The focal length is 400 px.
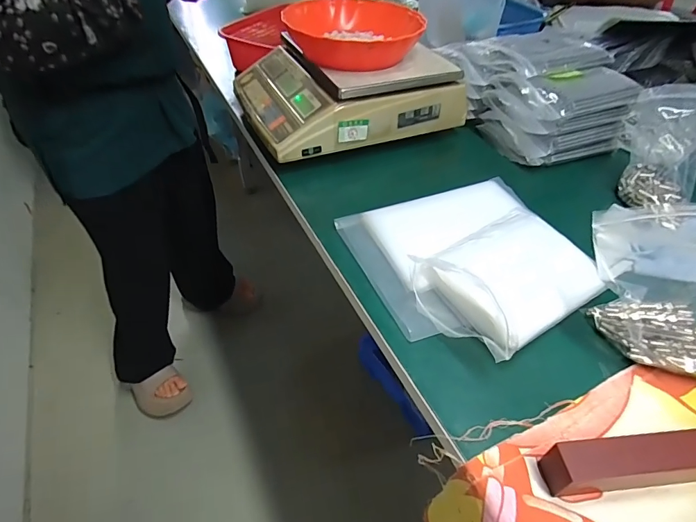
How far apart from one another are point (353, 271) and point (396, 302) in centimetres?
6.3

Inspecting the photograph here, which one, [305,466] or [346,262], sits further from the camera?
[305,466]

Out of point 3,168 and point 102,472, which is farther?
point 3,168

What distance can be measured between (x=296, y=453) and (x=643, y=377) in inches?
34.65

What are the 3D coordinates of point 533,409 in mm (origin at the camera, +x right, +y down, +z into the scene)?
(157, 126, 341)

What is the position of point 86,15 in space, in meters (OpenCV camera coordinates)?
(-0.334, -0.314, 0.513)

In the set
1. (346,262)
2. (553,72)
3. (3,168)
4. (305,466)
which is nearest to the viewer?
(346,262)

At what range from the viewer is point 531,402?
0.345 meters

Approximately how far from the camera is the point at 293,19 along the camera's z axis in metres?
0.612

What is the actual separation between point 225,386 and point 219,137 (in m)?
0.860

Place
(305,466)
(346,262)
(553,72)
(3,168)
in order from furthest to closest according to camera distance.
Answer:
(3,168), (305,466), (553,72), (346,262)

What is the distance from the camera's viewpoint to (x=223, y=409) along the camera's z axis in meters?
1.126

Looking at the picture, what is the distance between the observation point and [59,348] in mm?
1173

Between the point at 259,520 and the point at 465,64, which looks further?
the point at 259,520

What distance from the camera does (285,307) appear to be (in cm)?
122.1

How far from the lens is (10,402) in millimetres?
1086

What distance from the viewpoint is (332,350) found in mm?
1163

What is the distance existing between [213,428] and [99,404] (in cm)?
33.3

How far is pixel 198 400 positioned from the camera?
115.6 centimetres

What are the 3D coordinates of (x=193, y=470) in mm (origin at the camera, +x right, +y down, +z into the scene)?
(-405, 550, 1052)

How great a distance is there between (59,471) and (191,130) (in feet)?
3.019

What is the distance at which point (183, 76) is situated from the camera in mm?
1298

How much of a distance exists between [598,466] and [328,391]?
873 mm
